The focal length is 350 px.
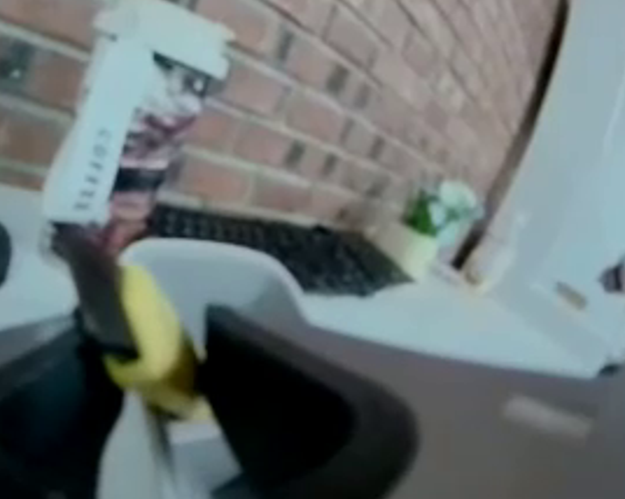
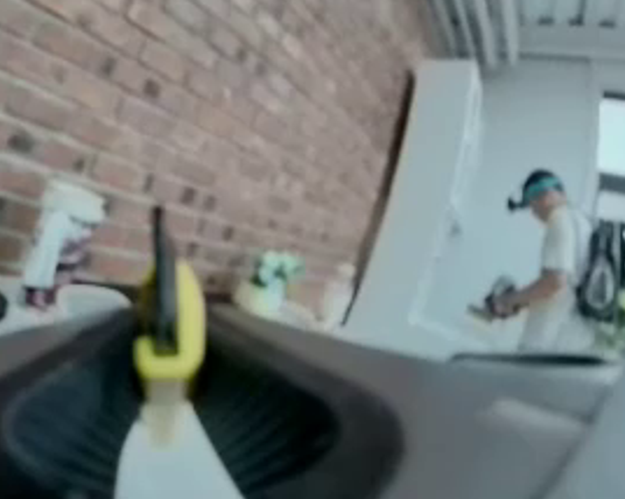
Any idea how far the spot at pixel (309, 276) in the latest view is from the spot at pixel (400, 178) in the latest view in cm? 64
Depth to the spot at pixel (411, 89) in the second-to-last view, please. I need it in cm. 61
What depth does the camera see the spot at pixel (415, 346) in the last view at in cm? 155
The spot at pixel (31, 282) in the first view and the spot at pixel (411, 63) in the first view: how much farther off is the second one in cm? 39
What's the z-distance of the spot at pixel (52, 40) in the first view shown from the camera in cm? 19
